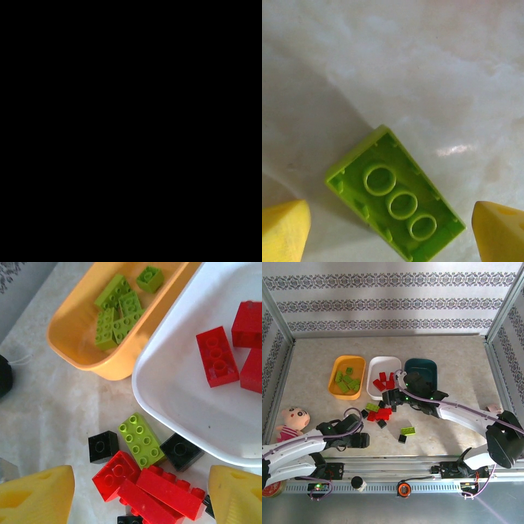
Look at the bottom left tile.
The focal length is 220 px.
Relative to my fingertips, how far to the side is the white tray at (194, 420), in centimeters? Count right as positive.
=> +6.1
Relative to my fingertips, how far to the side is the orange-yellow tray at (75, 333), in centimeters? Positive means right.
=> -10.9
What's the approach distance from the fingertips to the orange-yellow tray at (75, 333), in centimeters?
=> 30.3
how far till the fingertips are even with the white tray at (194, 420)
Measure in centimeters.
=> 13.6
